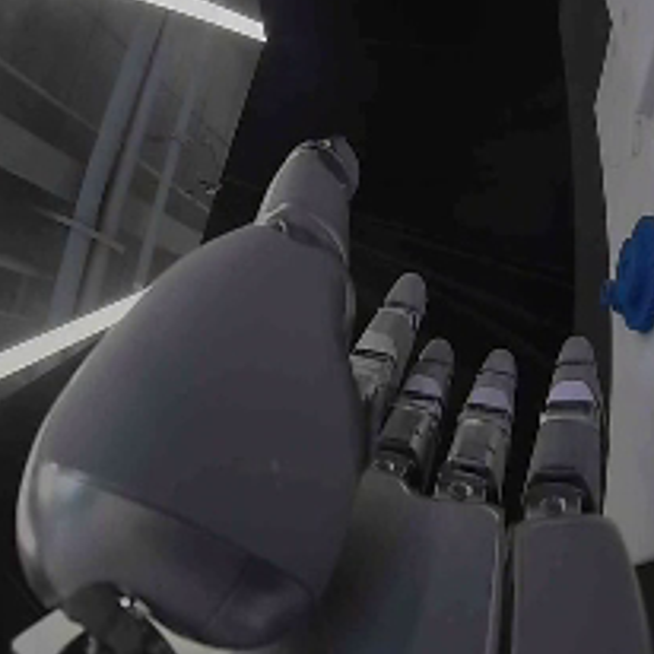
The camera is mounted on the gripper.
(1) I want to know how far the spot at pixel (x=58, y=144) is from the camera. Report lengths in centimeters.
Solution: about 208.3 centimeters
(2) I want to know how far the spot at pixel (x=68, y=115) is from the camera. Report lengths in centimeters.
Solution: about 208.0 centimeters
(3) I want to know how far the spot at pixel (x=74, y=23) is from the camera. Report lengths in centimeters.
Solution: about 192.3 centimeters
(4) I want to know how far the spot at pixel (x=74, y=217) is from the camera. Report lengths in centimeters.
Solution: about 221.0 centimeters
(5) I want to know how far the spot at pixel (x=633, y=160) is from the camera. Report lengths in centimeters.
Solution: about 28.5 centimeters
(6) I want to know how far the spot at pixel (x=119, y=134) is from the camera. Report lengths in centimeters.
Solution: about 217.8 centimeters
